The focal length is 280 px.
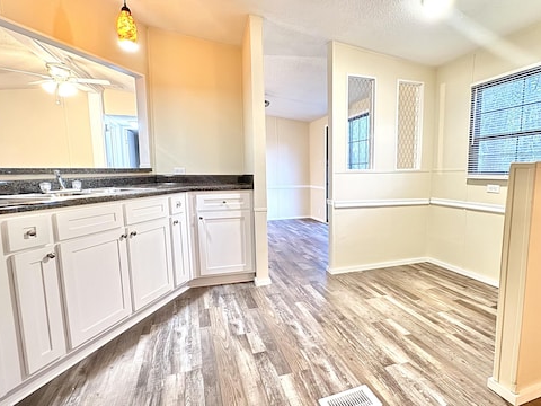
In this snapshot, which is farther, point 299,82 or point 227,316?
point 299,82

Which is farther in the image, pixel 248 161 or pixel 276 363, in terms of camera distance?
pixel 248 161

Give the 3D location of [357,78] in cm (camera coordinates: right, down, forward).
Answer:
(100, -141, 311)

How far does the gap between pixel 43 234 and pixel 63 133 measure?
120cm

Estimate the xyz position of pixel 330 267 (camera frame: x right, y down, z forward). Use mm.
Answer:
(718, 758, 3238)

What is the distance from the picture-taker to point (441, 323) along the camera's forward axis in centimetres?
205

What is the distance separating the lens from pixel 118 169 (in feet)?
9.39

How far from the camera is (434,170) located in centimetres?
336

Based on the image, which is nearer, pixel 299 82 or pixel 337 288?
pixel 337 288

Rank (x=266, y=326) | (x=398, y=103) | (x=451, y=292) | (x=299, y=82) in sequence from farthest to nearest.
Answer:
(x=299, y=82) > (x=398, y=103) > (x=451, y=292) > (x=266, y=326)

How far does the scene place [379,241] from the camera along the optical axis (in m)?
3.35

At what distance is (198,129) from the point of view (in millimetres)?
3249

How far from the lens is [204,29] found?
2935 mm

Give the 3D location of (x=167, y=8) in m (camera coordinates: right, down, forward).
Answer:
(-0.91, -1.74, 2.61)

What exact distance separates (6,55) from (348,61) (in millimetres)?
2866

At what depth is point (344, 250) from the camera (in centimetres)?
324

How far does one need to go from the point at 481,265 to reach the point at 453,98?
189 cm

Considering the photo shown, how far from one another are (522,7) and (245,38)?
7.82 feet

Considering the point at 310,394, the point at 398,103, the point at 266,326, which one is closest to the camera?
the point at 310,394

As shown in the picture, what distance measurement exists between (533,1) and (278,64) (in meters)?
2.55

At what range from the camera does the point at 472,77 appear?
2.81 meters

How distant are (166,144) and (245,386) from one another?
253 centimetres

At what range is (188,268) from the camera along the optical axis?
110 inches
